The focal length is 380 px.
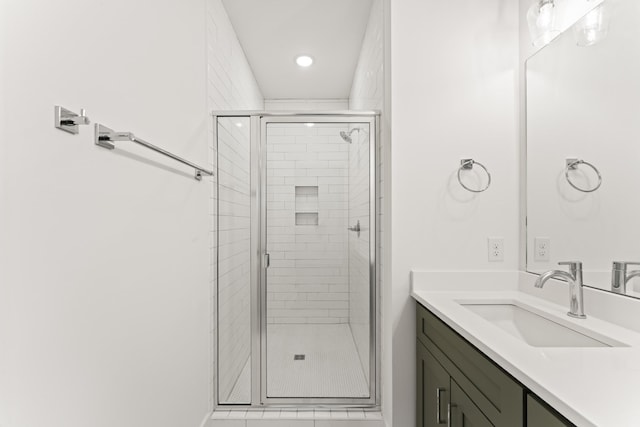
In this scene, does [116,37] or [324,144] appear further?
[324,144]

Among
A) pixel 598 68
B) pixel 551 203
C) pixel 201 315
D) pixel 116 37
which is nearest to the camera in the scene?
pixel 116 37

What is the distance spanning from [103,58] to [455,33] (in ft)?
5.26

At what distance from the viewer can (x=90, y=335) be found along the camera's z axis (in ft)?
3.34

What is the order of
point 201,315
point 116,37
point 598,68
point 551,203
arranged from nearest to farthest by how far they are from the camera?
1. point 116,37
2. point 598,68
3. point 551,203
4. point 201,315

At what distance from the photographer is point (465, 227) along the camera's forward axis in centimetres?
191

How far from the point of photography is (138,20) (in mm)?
1293

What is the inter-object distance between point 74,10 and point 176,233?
3.00 ft

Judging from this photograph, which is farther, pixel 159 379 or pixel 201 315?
pixel 201 315

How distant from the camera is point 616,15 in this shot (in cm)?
130

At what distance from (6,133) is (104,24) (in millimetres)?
502

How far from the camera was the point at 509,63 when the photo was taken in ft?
6.29

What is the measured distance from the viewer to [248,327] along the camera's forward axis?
2.30 meters

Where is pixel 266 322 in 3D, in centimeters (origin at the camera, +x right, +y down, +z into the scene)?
(-32, 65, 229)

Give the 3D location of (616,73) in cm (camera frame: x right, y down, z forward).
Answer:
(100, -47, 130)

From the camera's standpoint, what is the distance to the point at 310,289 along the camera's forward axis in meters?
2.32

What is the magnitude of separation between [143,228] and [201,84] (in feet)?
3.31

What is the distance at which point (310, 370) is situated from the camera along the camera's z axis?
2330 mm

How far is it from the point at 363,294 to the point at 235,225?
870 millimetres

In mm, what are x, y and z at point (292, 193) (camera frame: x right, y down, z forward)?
(-166, -121, 2320)

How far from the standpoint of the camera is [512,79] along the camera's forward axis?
191 centimetres

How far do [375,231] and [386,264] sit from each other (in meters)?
0.29

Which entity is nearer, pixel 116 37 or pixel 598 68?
pixel 116 37
